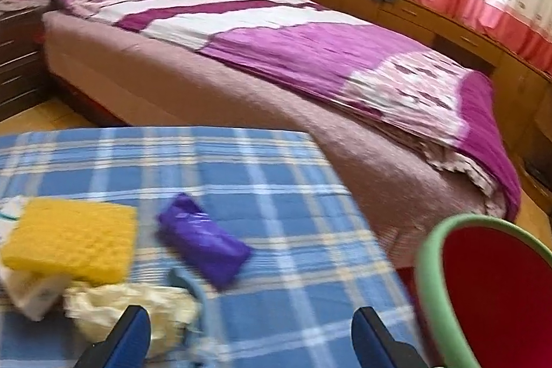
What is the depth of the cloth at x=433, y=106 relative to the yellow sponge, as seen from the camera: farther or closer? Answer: farther
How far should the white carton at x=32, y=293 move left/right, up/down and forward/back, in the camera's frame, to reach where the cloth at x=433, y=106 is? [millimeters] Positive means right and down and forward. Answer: [570, -328, 531]
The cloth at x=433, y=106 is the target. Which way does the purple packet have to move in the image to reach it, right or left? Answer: right
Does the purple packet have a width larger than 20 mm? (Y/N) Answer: Y
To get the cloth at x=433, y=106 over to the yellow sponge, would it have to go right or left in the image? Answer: left
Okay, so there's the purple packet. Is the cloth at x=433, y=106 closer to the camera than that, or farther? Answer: farther
